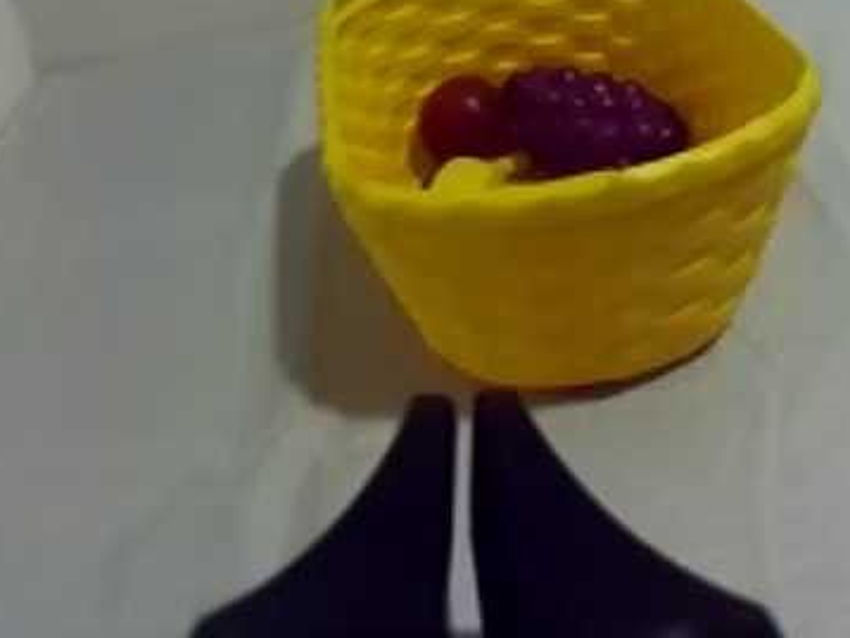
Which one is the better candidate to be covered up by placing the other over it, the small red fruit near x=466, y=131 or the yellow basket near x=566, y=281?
The small red fruit.
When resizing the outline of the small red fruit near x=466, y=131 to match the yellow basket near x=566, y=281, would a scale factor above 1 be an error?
No.
